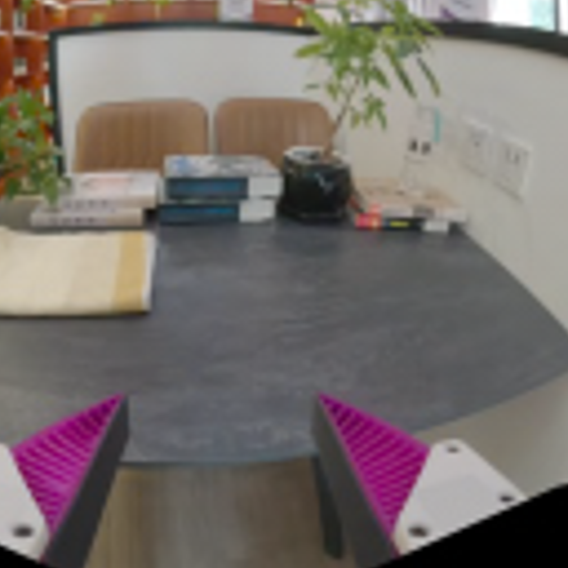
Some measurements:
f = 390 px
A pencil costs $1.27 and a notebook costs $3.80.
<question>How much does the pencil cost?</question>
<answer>The pencil costs $1.27.</answer>
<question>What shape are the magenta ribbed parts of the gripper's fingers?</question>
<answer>They look roughly triangular.</answer>
<question>What's the distance from my viewpoint to the pale yellow towel at pixel (46, 272) (inches)? Just the number.</question>
<answer>17.9</answer>
<question>Who is nearer to the camera, the spot at pixel (317, 184) or pixel (24, 397)?</question>
<answer>pixel (24, 397)</answer>
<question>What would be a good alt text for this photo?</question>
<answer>A robot gripper with magenta fingers faces a dark table holding books, a potted plant and a folded cloth.</answer>
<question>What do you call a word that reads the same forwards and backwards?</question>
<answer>It is called a palindrome.</answer>
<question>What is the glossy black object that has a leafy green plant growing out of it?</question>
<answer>It is a plant pot.</answer>
<question>i need the depth for the grey table at pixel (228, 352)
Answer in inches. Just the number.</question>
<answer>16.4</answer>
